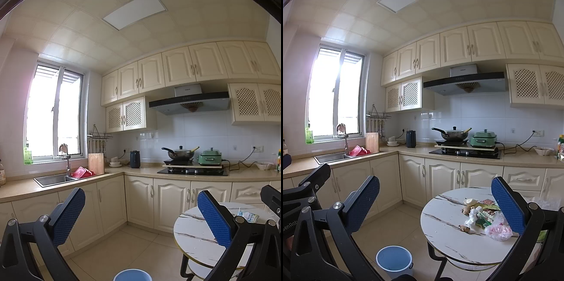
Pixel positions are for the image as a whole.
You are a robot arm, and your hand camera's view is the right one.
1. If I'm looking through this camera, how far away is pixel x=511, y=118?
roughly 1305 mm
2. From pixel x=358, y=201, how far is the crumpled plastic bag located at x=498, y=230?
roughly 485 mm
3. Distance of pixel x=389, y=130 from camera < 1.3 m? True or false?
false
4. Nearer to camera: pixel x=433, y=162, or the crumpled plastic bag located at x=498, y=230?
the crumpled plastic bag located at x=498, y=230
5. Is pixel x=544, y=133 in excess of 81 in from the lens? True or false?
false
